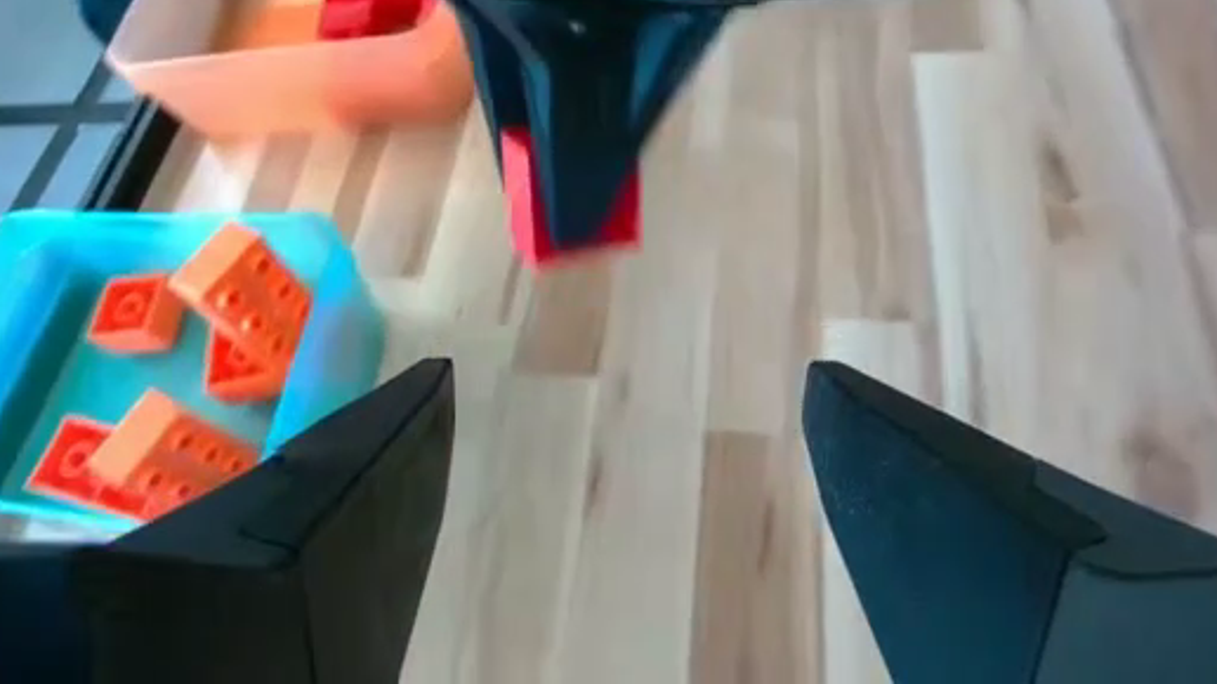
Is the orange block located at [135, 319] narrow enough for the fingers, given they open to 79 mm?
yes
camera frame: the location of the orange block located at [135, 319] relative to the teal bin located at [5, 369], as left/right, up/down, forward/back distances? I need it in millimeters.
right 58 mm, up 23 mm, forward 5 mm
